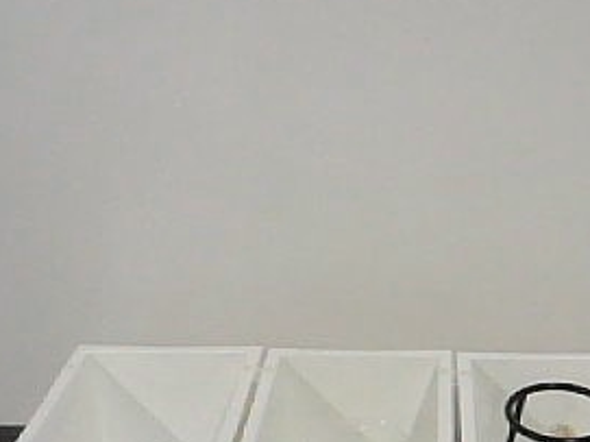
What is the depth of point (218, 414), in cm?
90.7
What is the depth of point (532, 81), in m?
0.860
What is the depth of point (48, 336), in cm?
96.4
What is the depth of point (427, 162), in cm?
89.2
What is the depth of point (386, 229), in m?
0.917
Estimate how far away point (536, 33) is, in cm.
84.3
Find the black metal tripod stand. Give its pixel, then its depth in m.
(578, 386), 0.883 m
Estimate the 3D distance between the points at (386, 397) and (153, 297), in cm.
22.6
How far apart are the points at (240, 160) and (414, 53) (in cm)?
16.9
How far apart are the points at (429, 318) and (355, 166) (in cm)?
15.2
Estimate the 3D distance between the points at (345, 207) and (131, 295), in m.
0.205
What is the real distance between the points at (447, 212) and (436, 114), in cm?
8.4
